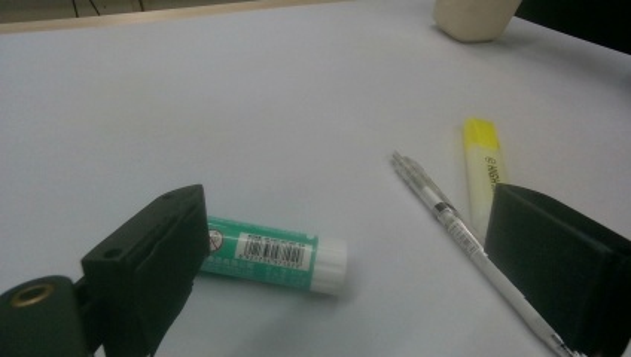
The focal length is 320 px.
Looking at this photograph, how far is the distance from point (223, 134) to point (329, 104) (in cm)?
9.6

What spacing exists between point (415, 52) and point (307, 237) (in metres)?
0.320

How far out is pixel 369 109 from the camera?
0.282 meters

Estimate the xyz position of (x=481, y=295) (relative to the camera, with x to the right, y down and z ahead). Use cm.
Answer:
(8.5, 6.0, 16.4)

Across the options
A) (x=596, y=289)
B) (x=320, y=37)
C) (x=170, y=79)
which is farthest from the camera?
(x=320, y=37)

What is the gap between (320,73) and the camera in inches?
12.62

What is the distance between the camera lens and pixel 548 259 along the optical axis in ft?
0.232

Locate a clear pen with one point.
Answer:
(454,219)

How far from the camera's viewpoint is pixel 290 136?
0.243 m

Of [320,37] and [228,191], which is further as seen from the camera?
[320,37]

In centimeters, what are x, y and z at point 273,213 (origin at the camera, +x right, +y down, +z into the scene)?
(-2.5, 2.0, 18.9)

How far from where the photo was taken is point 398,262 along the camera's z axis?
17.3 centimetres

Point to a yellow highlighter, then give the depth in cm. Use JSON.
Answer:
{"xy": [482, 168], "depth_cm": 21.6}

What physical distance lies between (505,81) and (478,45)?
0.315 ft

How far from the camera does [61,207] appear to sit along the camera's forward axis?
177mm

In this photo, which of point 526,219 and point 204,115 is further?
point 204,115

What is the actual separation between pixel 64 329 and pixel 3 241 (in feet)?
0.528

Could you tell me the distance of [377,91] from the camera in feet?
1.007

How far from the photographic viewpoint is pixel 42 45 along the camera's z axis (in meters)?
0.300
